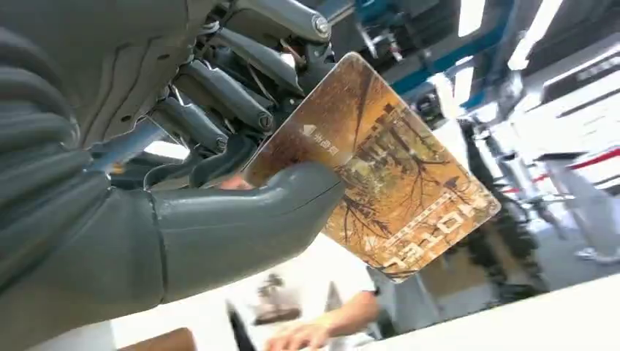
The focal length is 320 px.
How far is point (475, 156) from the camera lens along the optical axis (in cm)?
178.2

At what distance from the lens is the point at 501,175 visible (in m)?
1.749

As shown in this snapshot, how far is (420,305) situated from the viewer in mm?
2377

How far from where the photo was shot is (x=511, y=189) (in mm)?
1720
